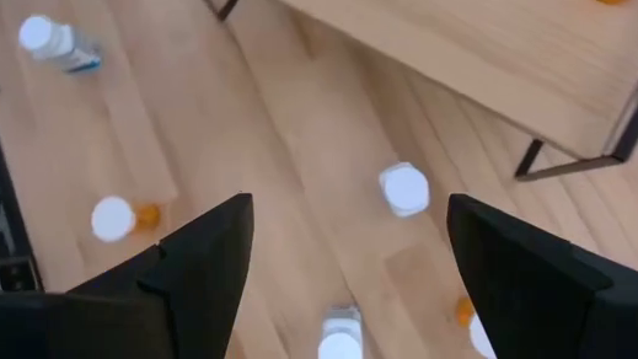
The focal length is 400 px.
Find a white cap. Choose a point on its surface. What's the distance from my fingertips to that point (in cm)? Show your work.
Where the fingertips would meet: at (356, 207), depth ≈ 10.9 cm
White cap: at (112, 215), depth ≈ 40.4 cm
Ahead = object depth − fingertip depth = 40.4 − 10.9 = 29.5 cm
Right of the fingertips ≈ -22.0 cm
Down from the fingertips ≈ 5.9 cm
Straight-line distance = √(ahead² + right² + down²) = √(29.5² + (-22.0)² + 5.9²) = 37.3 cm
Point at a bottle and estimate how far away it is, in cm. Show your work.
Position in the image: (54, 43)
Edges: (53, 62), (68, 25)
Apparent size = √((68 − 53)² + (62 − 25)²) = 40 px
Real size ≈ 4.7 cm
Distance = focal length × real size / apparent size = 400 × 4.7 / 40 = 47.0 cm
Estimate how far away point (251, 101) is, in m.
0.480
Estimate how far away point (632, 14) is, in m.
0.302
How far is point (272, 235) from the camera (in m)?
0.450
